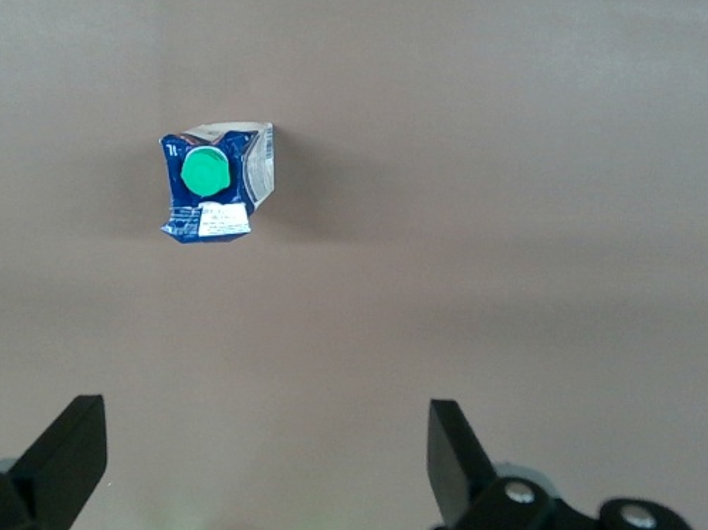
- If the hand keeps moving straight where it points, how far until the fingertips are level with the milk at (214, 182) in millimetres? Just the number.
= 217
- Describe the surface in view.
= It is a plain, smooth, greyish-beige surface with soft shadows on it.
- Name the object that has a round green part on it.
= It is a small drink carton with a green screw cap.
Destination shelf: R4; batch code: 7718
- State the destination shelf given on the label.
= The destination shelf is R4.
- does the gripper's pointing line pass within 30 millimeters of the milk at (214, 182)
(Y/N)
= N.
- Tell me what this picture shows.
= A small blue and white carton with a green cap stands on a plain greyish-beige surface, with two black gripper fingers at the bottom edge of the view.
